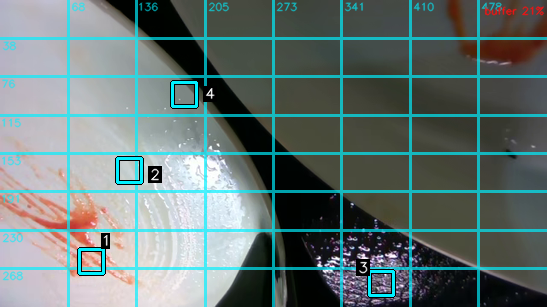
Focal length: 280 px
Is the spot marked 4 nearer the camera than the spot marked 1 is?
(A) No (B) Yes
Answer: B
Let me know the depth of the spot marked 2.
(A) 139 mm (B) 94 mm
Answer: B
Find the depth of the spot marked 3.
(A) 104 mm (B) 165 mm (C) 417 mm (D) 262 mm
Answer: A
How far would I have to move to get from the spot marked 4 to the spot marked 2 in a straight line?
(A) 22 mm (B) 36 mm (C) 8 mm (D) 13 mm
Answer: B
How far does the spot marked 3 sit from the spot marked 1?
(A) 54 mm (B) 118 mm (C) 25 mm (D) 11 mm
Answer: B
